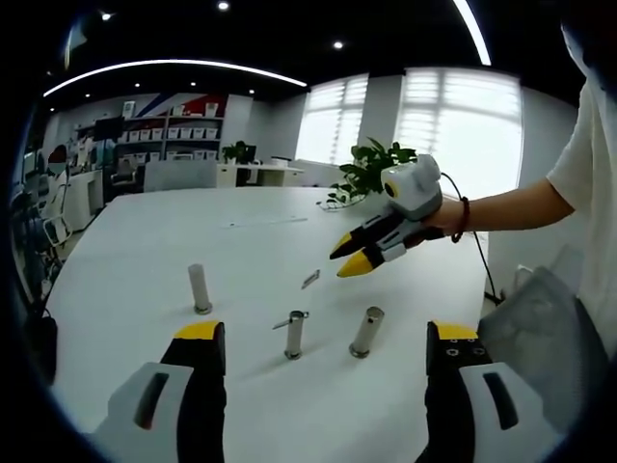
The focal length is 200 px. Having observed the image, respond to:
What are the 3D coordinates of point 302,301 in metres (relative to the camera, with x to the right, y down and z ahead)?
(-0.030, 0.098, 0.290)

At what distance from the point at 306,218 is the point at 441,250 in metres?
0.486

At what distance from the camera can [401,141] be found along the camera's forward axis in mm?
2424

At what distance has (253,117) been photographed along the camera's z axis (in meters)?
4.633

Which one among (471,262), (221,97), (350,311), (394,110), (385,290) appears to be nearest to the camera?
(350,311)

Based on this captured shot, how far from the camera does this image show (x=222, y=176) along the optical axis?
2635 millimetres

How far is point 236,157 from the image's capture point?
3111 mm

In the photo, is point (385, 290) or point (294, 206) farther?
point (294, 206)

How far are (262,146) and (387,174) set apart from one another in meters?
5.784

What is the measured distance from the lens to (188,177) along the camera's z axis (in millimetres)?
888

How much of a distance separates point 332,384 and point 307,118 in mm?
4628

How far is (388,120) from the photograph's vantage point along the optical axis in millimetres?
2474

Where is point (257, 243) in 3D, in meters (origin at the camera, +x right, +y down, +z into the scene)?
(-0.147, 0.019, 0.447)

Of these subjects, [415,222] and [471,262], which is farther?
[471,262]

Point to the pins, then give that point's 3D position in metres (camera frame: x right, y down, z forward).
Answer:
(294, 332), at (-0.027, 0.093, 0.179)

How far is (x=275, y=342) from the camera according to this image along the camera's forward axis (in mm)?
208

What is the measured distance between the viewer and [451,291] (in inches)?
14.57

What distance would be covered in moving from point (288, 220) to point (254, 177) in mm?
3933
